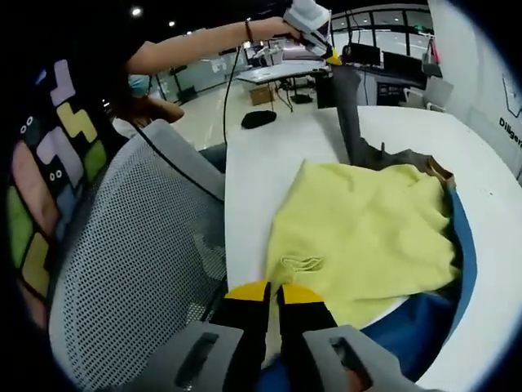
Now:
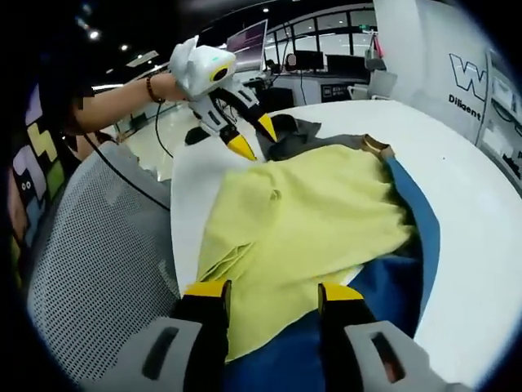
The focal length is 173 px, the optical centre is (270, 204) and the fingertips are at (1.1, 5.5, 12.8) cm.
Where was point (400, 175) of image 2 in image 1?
[458, 212]
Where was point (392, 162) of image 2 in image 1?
[454, 194]
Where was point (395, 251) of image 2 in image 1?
[438, 289]
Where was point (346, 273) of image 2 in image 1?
[393, 300]
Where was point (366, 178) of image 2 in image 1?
[429, 206]
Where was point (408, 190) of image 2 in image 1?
[462, 230]
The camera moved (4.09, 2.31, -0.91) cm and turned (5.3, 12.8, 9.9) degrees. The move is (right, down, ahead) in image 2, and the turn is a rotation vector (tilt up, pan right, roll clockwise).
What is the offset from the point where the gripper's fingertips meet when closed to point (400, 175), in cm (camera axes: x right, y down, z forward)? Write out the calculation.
In image 1: (458, 212)
Lens distortion: too large to triangulate
Depth ≈ 19.3 cm
Right of the camera ≈ 18.4 cm
Down from the camera ≈ -4.0 cm
From the fingertips = (right, down, depth) - fingertips = (18.4, -4.0, 19.3) - (1.1, 5.5, 12.8) = (17.3, -9.5, 6.5) cm
Is that point where the fingertips would close? no
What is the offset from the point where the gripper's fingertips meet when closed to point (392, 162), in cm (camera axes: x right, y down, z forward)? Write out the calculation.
In image 1: (454, 194)
Lens distortion: too large to triangulate
Depth ≈ 21.5 cm
Right of the camera ≈ 19.0 cm
Down from the camera ≈ -6.6 cm
From the fingertips = (right, down, depth) - fingertips = (19.0, -6.6, 21.5) - (1.1, 5.5, 12.8) = (17.9, -12.1, 8.7) cm
Is that point where the fingertips would close? no
